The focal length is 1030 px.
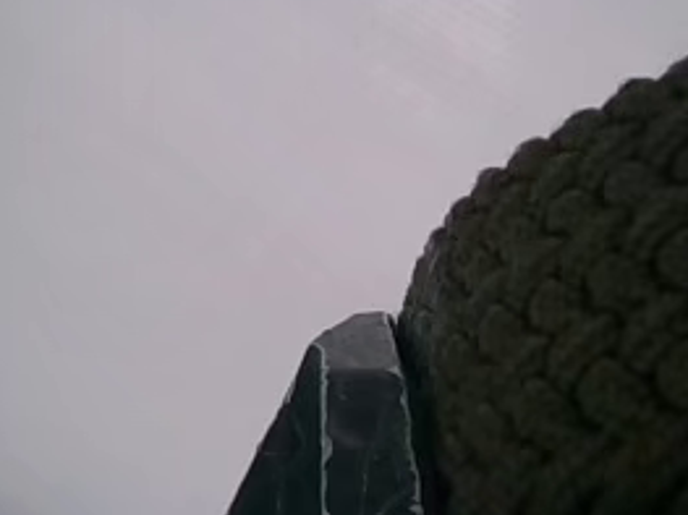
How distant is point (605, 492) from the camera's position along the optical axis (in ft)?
0.205

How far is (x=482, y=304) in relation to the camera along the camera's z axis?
0.072 meters

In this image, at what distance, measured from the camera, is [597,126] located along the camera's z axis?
0.072 meters

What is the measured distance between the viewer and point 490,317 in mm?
71

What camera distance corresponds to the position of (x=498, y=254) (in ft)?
0.240

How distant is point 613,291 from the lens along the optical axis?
0.211 ft

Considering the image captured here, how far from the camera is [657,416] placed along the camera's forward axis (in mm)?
62

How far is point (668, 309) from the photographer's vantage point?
62 mm
